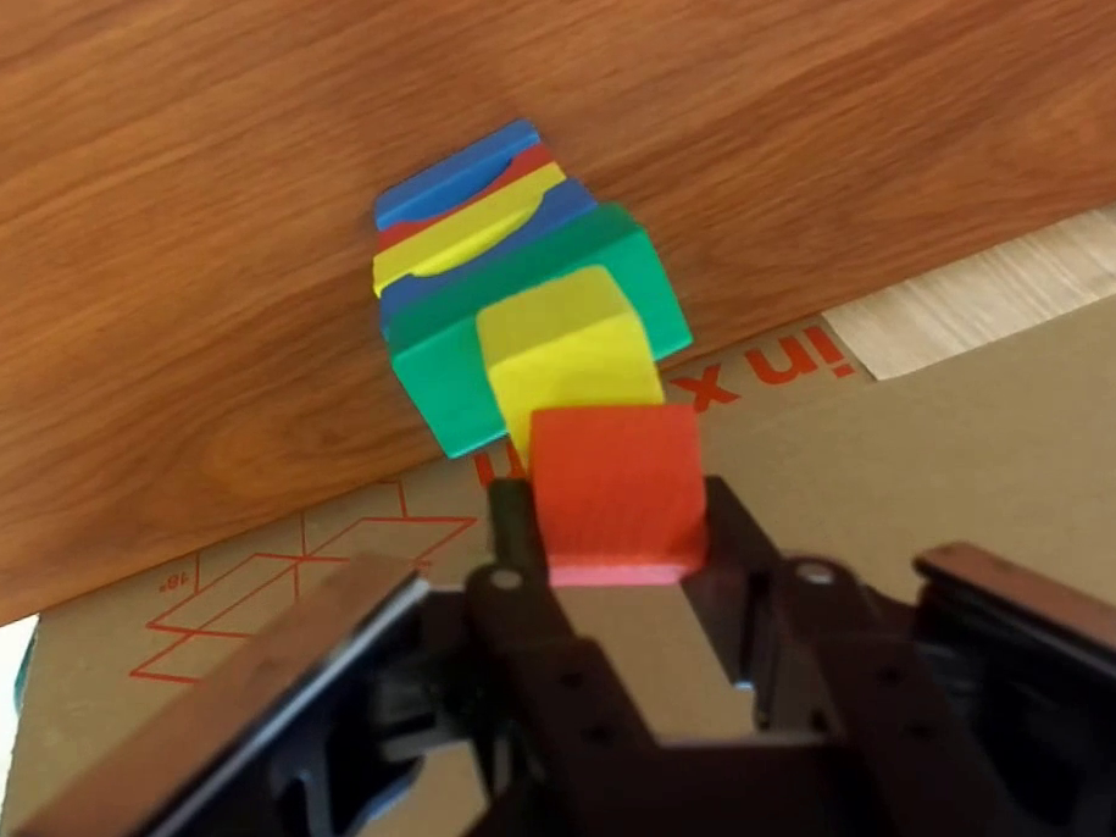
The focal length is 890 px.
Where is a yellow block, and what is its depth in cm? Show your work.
Pixel: (561, 333)
Edges: (492, 389), (642, 325)
Span in the image = √((642 − 492)² + (389 − 325)²) = 163 px
Physical span ≈ 3.0 cm
Depth = focal length × physical span ÷ span in the image = 890 × 3.0 ÷ 163 = 16.4 cm
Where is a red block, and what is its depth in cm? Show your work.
Pixel: (616, 453)
Edges: (615, 406), (621, 584)
Span in the image = √((621 − 615)² + (584 − 406)²) = 178 px
Physical span ≈ 3.3 cm
Depth = focal length × physical span ÷ span in the image = 890 × 3.3 ÷ 178 = 16.5 cm
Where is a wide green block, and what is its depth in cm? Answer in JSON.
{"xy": [432, 333], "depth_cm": 19.9}
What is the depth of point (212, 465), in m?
0.374
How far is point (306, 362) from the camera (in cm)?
35.3
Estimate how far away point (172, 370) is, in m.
0.349
